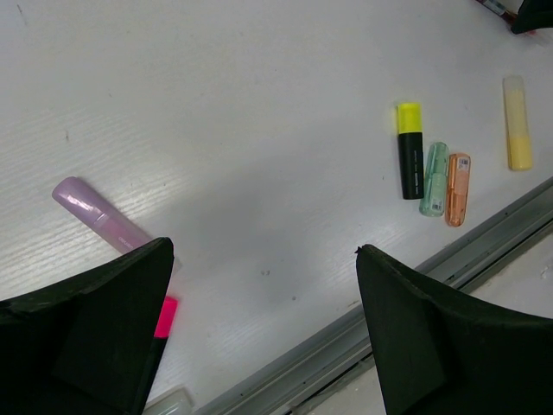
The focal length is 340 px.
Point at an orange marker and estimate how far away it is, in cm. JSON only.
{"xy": [460, 160], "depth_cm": 38.8}
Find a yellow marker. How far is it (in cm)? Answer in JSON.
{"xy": [519, 144], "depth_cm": 41.3}
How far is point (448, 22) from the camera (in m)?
0.40
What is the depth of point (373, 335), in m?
0.12
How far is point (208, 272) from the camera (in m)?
0.32
